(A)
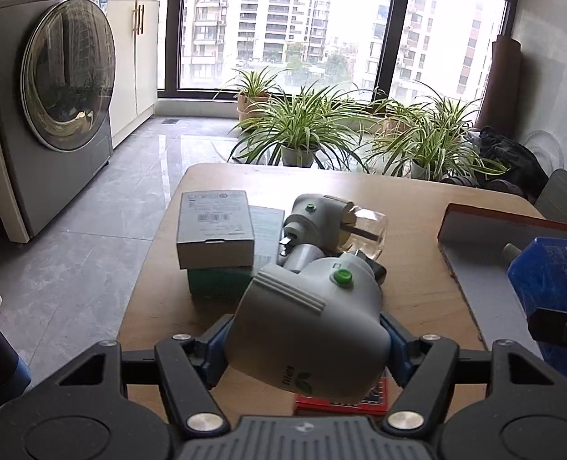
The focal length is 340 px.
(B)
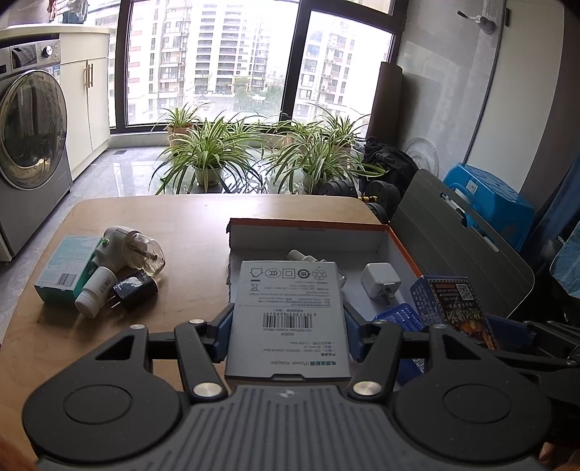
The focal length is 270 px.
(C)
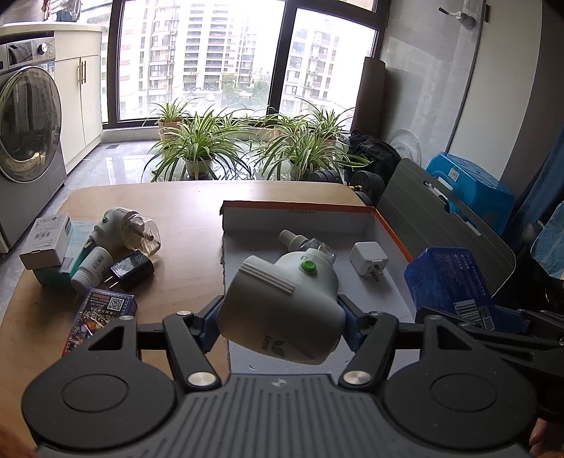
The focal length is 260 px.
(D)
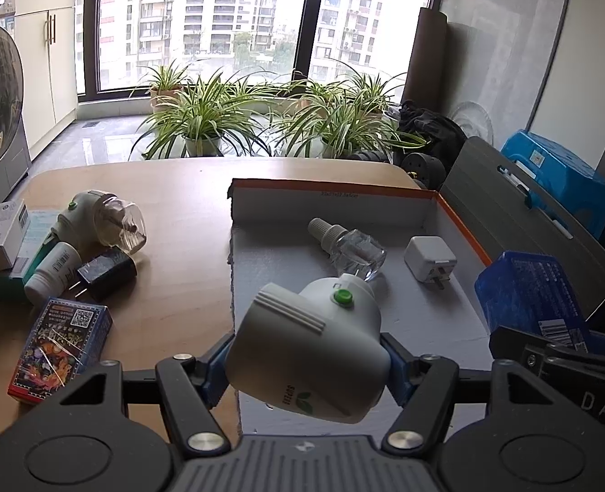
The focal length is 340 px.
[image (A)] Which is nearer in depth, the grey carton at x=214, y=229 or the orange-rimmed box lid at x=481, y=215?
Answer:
The grey carton is nearer.
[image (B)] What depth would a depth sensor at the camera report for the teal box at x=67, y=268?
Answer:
I'd say 24.2 cm.
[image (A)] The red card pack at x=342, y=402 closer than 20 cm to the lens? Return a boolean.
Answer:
true
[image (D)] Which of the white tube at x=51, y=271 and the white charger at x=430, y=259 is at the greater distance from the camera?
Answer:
The more distant is the white charger.
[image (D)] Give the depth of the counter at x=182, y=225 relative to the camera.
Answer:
Approximately 33.1 cm.
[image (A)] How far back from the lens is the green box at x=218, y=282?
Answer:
Roughly 25.9 cm.
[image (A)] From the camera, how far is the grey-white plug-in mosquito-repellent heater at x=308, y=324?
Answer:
Close to 10.8 cm.
